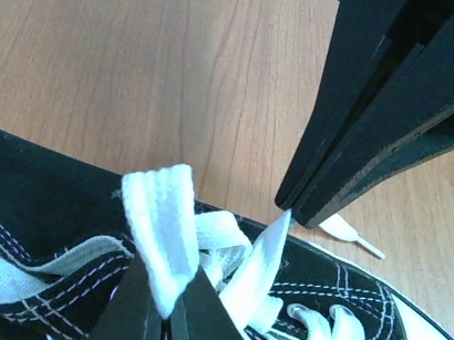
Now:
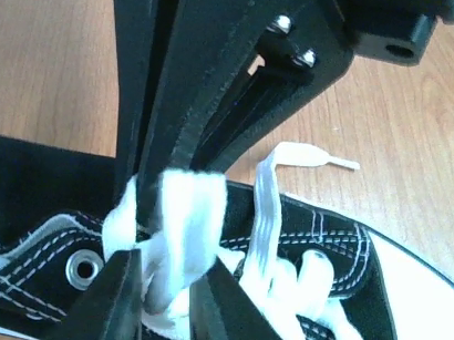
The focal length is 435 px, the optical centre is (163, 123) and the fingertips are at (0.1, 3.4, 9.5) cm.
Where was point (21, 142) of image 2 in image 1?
[56, 154]
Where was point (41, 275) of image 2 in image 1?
[83, 302]
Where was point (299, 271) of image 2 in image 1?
[332, 327]
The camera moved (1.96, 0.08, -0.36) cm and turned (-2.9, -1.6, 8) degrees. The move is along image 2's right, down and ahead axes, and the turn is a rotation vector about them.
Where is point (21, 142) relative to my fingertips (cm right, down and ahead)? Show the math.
Match in image 1: (56, 154)
Lens distortion: small
Without the rotation = (56, 154) rotated by (2.9, 1.6, -8) degrees = (73, 145)
Shift in x = 73 − 21 = 52 px
Pixels from centre = 73 − 163 = -90 px
Depth = (focal length × move right − pixels from centre × move ahead) / shift = (435 × 1.96 − (-90) × (-0.36)) / 52 = (852.6 − 32.4) / 52 = 820.2 / 52 = 15.8 cm
Right of the camera = (x − centre x) × depth / focal length = (21 − 163) × 15.8 / 435 = -5.2 cm
Down from the camera = (y − centre y) × depth / focal length = (142 − 123) × 15.8 / 435 = 0.7 cm
Offset = (right, down, depth) − fingertips = (-5.2, 0.7, 15.8) − (0.1, 3.4, 9.5) = (-5.3, -2.7, 6.3) cm
Between the fingers? no
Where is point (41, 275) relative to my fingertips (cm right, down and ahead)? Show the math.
Match in image 1: (83, 302)
Lens distortion: small
Without the rotation = (83, 302) rotated by (2.9, 1.6, -8) degrees = (120, 284)
Shift in x = 120 − 41 = 79 px
Pixels from centre = 120 − 163 = -43 px
Depth = (focal length × move right − pixels from centre × move ahead) / shift = (435 × 1.96 − (-43) × (-0.36)) / 79 = (852.6 − 15.48) / 79 = 837.12 / 79 = 10.6 cm
Right of the camera = (x − centre x) × depth / focal length = (41 − 163) × 10.6 / 435 = -3.0 cm
Down from the camera = (y − centre y) × depth / focal length = (275 − 123) × 10.6 / 435 = 3.7 cm
Offset = (right, down, depth) − fingertips = (-3.0, 3.7, 10.6) − (0.1, 3.4, 9.5) = (-3.1, 0.3, 1.1) cm
Between the fingers? maybe
